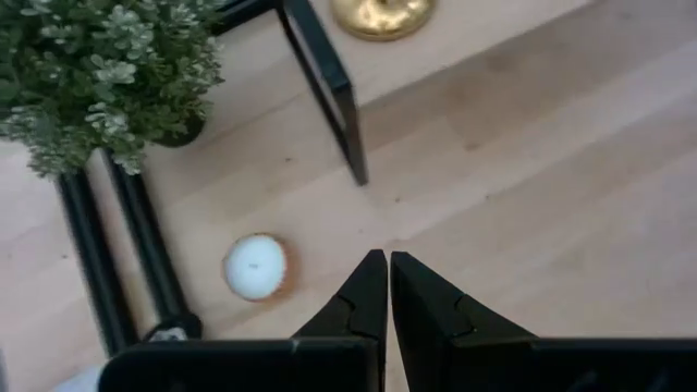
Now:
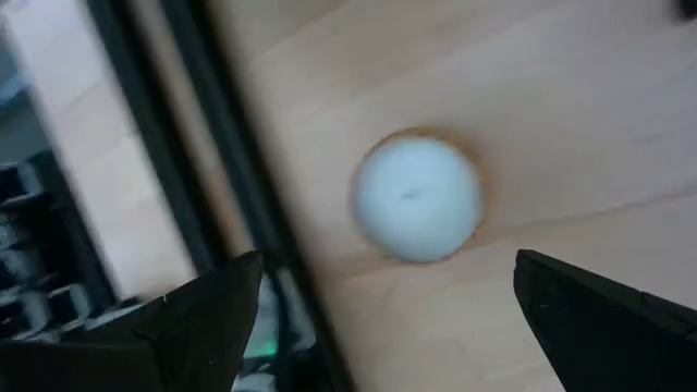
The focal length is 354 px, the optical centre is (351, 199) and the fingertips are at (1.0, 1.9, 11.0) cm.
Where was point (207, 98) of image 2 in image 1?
[136, 228]
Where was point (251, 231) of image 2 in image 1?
[158, 311]
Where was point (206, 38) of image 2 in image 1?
[141, 196]
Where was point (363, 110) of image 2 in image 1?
[231, 226]
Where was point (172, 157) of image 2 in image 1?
[103, 265]
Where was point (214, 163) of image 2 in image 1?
[134, 268]
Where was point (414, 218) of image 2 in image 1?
[253, 276]
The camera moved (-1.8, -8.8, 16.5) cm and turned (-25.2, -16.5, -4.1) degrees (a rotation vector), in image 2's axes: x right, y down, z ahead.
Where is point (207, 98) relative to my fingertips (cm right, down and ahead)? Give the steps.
Match in image 1: (136, 228)
Lens distortion: small
Without the rotation = (136, 228) rotated by (25.2, 16.5, 4.1) degrees = (253, 60)
Disparity in x = 253 − 207 = 46 px
Pixels from centre = 253 − 351 = -98 px
Depth = (focal length × move right − pixels from centre × move ahead) ÷ disparity = (354 × (-1.8) − (-98) × 16.5) ÷ 46 = (-637.2 − (-1617)) ÷ 46 = 979.8 ÷ 46 = 21.3 cm
Right of the camera = (x − centre x) × depth ÷ focal length = (207 − 351) × 21.3 ÷ 354 = -8.7 cm
Down from the camera = (y − centre y) × depth ÷ focal length = (98 − 199) × 21.3 ÷ 354 = -6.1 cm
Offset = (right, down, depth) − fingertips = (-8.7, -6.1, 21.3) − (1.0, 1.9, 11.0) = (-9.7, -8.0, 10.3) cm
Is that point where the fingertips would close? no
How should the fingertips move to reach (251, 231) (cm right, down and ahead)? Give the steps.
Match in image 1: (158, 311)
Lens distortion: small
Without the rotation = (158, 311) rotated by (25.2, 16.5, 4.1) degrees = (279, 139)
Disparity in y = 139 − 231 = -92 px
Pixels from centre = 139 − 199 = -60 px
Depth = (focal length × move down − pixels from centre × move ahead) ÷ disparity = (354 × (-8.8) − (-60) × 16.5) ÷ (-92) = (-3115.2 − (-990)) ÷ (-92) = -2125.2 ÷ (-92) = 23.1 cm
Right of the camera = (x − centre x) × depth ÷ focal length = (251 − 351) × 23.1 ÷ 354 = -6.5 cm
Down from the camera = (y − centre y) × depth ÷ focal length = (231 − 199) × 23.1 ÷ 354 = 2.1 cm
Offset = (right, down, depth) − fingertips = (-6.5, 2.1, 23.1) − (1.0, 1.9, 11.0) = (-7.5, 0.2, 12.1) cm
Is that point where the fingertips would close? no
